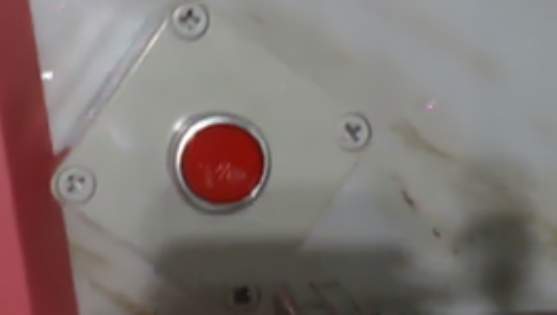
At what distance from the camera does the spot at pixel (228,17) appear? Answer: It's 36.5 cm away.
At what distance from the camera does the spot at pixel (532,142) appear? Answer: It's 39.7 cm away.
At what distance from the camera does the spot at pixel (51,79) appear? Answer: It's 35.3 cm away.
